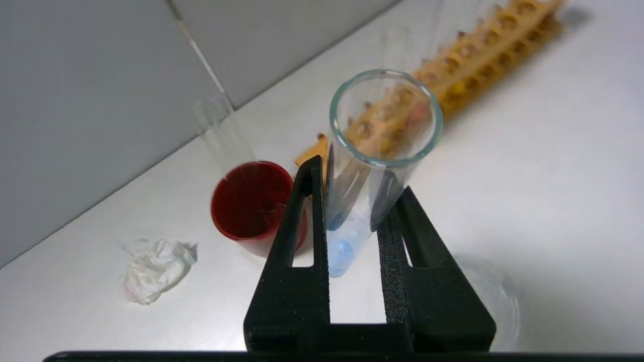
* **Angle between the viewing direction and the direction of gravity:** 29 deg
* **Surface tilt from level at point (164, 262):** 39 deg
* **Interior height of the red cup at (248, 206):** 7.9 cm
